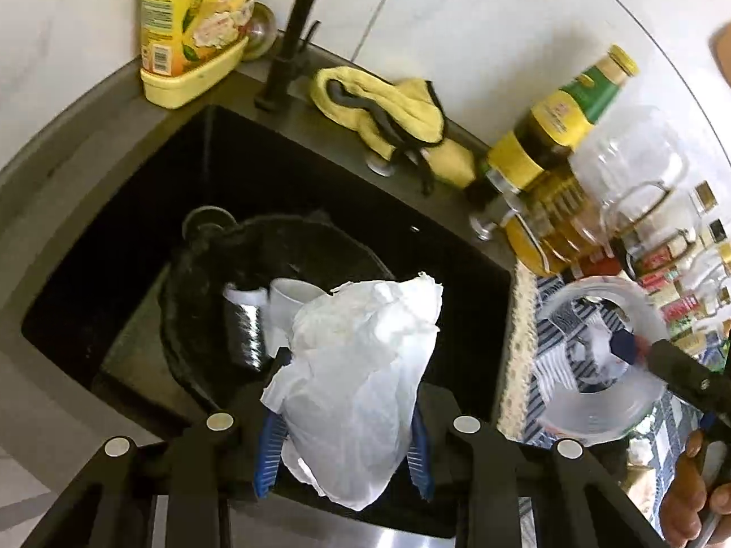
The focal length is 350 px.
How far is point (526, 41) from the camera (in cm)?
28.6
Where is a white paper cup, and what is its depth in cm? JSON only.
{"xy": [288, 301], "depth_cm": 39.7}
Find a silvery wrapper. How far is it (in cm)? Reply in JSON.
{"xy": [246, 335], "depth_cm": 37.7}
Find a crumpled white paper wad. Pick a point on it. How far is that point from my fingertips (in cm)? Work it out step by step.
Where the fingertips would meet: at (345, 361), depth ≈ 13.1 cm
Crumpled white paper wad: at (362, 380), depth ≈ 8.7 cm
Forward = object depth − fingertip depth = 8.7 − 13.1 = -4.4 cm
Right of the fingertips ≈ 0.4 cm
Down from the fingertips ≈ -0.7 cm
Straight-line distance = √(forward² + right² + down²) = √((-4.4)² + 0.4² + (-0.7)²) = 4.5 cm
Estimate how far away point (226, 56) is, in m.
0.311
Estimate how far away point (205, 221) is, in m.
0.451
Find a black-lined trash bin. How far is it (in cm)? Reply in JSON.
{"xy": [187, 301], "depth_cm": 30.0}
